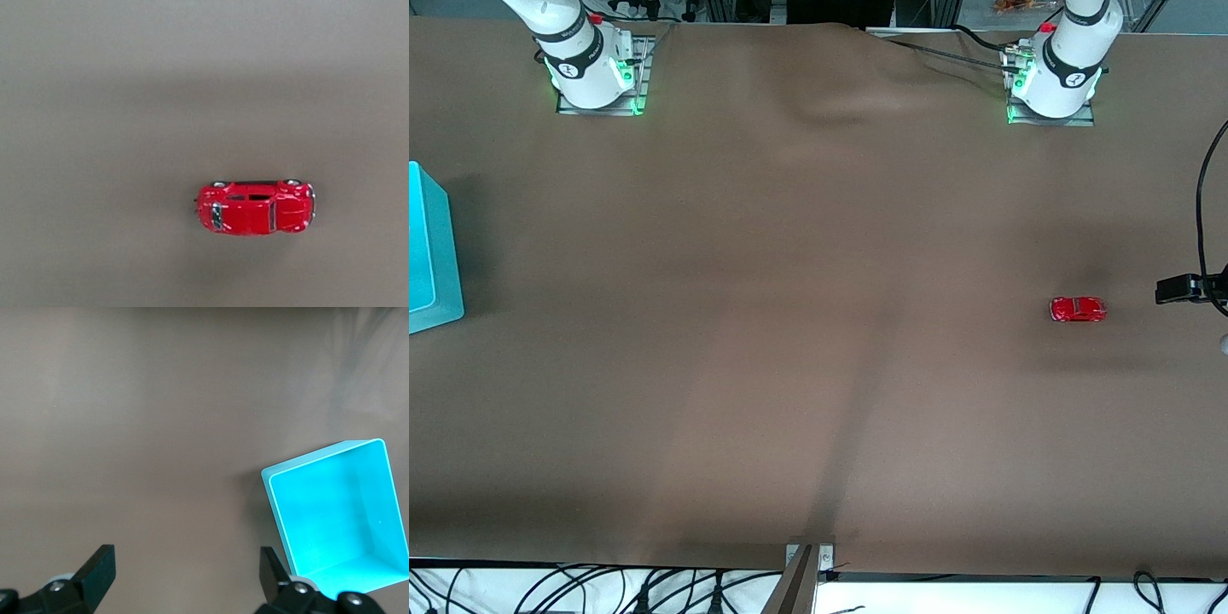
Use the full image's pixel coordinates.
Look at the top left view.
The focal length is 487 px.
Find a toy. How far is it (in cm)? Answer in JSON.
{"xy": [256, 208], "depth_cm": 40.7}
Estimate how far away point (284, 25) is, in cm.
41.5
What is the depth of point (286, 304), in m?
0.501
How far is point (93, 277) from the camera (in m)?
0.492
